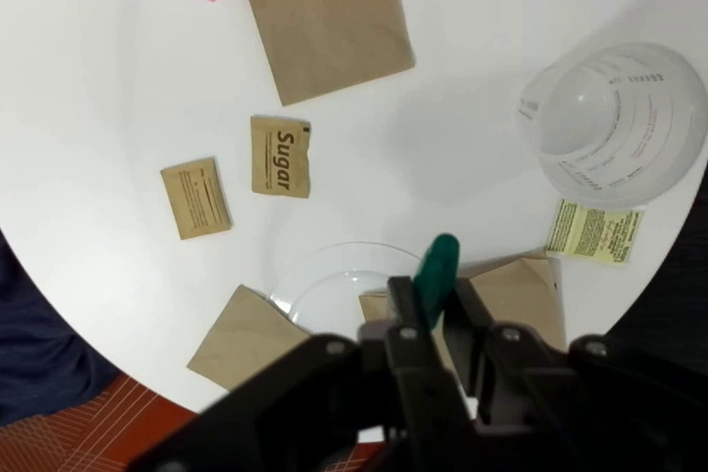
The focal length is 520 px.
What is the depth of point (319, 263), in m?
0.450
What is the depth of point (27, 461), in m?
0.932
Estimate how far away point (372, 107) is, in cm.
40.4
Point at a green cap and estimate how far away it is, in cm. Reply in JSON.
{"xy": [441, 261], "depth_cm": 16.2}
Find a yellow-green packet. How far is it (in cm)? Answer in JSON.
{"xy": [594, 231], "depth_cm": 41.7}
